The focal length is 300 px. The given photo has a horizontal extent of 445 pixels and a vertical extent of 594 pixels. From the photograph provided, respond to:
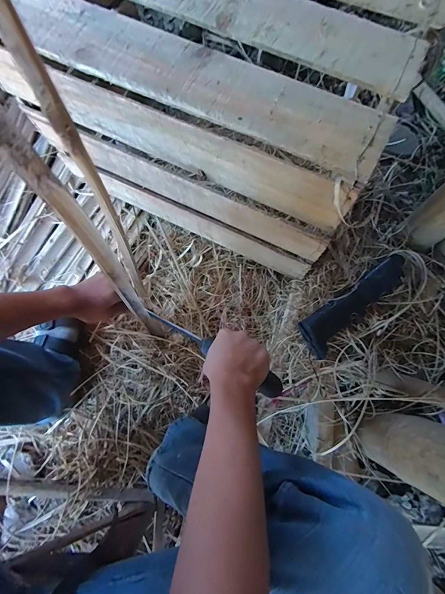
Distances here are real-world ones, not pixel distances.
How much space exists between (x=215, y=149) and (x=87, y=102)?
20.1 cm

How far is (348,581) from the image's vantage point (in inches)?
9.06

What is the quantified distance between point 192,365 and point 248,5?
59.1cm

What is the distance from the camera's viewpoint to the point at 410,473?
0.42 m

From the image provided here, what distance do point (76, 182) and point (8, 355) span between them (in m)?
0.47

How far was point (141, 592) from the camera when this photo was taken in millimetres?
300

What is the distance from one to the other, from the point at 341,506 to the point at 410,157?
82.7 centimetres

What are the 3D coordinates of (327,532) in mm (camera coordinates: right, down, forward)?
(91, 203, 257)

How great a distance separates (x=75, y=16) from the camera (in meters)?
0.39

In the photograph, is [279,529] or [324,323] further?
[324,323]

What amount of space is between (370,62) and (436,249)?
1.566 feet

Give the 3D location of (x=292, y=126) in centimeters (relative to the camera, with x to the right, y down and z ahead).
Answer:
(7.9, -19.4, 33.7)

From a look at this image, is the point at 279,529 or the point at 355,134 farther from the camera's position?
the point at 355,134

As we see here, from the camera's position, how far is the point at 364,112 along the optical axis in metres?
0.34

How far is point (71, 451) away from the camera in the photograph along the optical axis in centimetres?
64.0

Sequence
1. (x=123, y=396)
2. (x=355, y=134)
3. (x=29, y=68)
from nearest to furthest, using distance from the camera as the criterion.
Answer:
1. (x=29, y=68)
2. (x=355, y=134)
3. (x=123, y=396)

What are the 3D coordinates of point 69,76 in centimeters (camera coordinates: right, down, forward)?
(-20.0, -28.8, 38.8)

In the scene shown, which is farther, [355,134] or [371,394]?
[371,394]

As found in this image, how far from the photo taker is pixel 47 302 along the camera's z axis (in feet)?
1.45

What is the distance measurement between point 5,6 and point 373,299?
0.65 meters

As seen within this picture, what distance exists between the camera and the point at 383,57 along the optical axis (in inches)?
13.99

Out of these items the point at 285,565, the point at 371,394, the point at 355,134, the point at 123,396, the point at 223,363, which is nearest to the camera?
the point at 285,565

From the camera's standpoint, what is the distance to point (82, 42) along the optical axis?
0.38 meters
